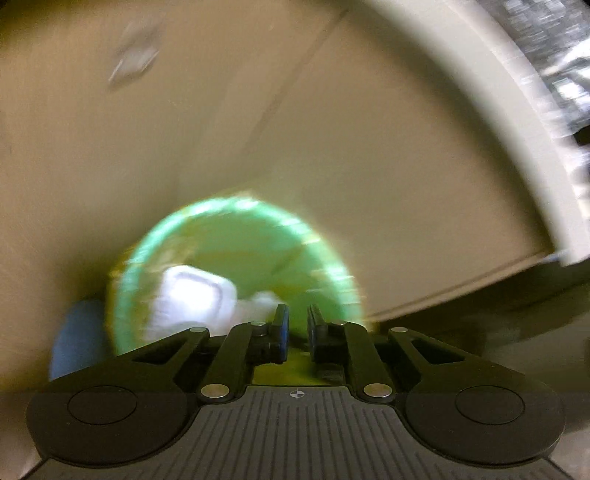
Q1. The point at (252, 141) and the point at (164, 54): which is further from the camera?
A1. I'd go with the point at (252, 141).

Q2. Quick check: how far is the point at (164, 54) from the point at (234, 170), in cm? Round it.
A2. Approximately 21 cm.

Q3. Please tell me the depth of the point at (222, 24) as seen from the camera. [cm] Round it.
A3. Its depth is about 15 cm.

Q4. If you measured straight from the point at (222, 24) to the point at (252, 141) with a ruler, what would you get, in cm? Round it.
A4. It comes to 16 cm.

